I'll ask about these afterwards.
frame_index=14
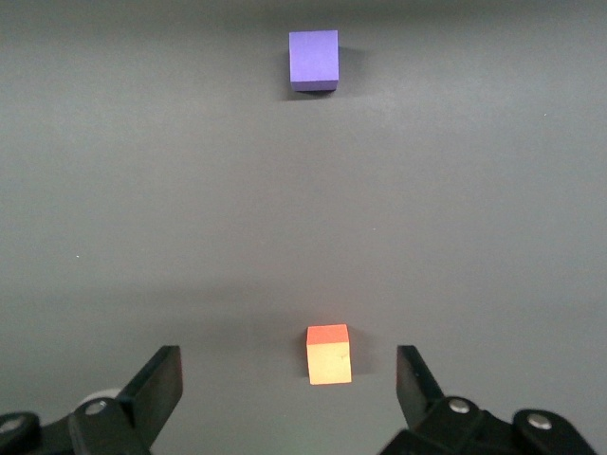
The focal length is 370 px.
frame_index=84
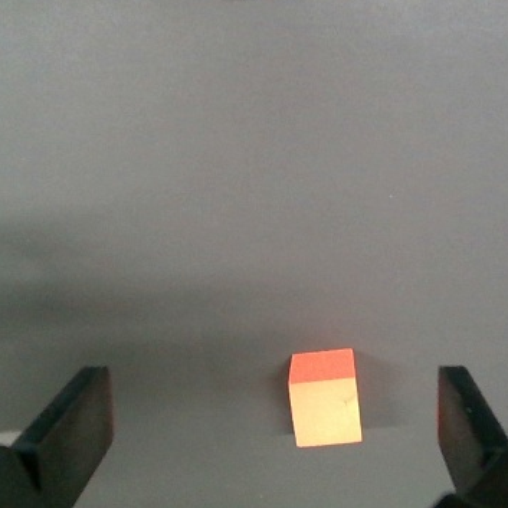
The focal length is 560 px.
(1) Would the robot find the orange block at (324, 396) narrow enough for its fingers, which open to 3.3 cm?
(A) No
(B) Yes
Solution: A
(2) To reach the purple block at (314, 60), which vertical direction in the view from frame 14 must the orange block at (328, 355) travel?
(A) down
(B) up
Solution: B
